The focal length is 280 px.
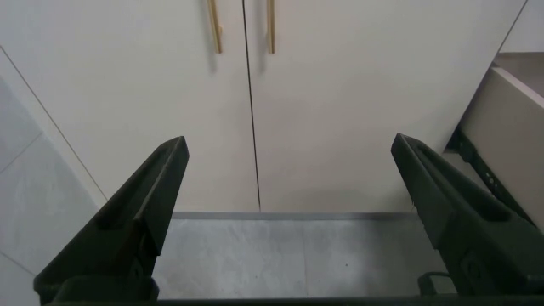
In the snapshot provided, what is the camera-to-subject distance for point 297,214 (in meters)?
0.804

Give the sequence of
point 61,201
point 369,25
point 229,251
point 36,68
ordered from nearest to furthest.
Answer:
point 369,25, point 36,68, point 61,201, point 229,251

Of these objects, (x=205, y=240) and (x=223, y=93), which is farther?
(x=205, y=240)

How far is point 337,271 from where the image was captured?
2.328 ft

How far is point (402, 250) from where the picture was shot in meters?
0.747

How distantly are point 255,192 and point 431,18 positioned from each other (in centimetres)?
48.0

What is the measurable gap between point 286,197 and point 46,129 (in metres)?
0.527

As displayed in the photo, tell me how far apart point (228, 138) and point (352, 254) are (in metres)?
0.465

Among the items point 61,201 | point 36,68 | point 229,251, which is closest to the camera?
point 36,68

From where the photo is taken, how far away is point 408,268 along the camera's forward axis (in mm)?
712

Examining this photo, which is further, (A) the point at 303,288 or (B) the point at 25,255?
(A) the point at 303,288

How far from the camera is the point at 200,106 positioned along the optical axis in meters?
0.503

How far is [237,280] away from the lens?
0.699 meters

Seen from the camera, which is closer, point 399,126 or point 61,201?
point 399,126

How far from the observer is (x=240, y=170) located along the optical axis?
61.7cm

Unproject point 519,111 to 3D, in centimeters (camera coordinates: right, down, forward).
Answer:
(38.4, -6.6, 42.1)

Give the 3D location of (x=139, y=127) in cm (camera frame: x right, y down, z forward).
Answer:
(-25.3, -5.4, 53.9)

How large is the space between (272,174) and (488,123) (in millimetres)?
417

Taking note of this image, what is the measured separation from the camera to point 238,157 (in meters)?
0.590

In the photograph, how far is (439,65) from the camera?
0.446m

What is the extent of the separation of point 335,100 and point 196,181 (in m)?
0.360

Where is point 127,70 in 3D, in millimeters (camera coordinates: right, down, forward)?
(-236, -139, 459)

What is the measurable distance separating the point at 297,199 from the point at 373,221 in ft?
0.922
